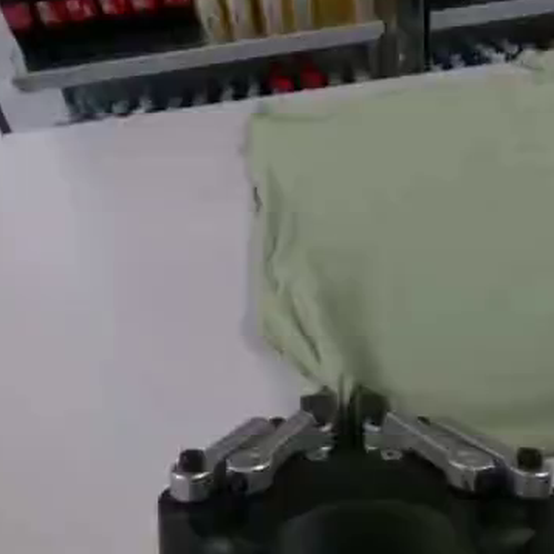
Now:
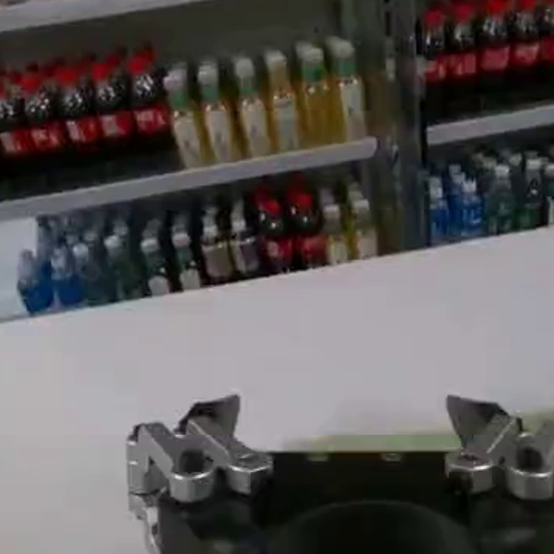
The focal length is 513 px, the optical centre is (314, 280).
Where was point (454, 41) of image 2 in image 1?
out of view
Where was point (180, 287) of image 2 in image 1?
hidden
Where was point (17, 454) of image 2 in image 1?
[124, 177]
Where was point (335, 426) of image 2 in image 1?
[339, 157]
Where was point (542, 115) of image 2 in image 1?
[540, 2]
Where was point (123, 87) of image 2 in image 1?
out of view
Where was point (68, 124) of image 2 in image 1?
out of view
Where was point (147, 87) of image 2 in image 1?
out of view
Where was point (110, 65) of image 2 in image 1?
out of view
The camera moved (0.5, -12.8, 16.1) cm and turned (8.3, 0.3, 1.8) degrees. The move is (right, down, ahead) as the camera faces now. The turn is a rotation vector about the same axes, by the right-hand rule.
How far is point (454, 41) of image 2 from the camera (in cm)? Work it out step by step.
Match in image 1: out of view, so can't triangulate
Depth by eye ≈ 109.0 cm
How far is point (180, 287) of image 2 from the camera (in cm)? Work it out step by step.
Match in image 1: hidden, so can't triangulate
Depth by eye ≈ 123.6 cm
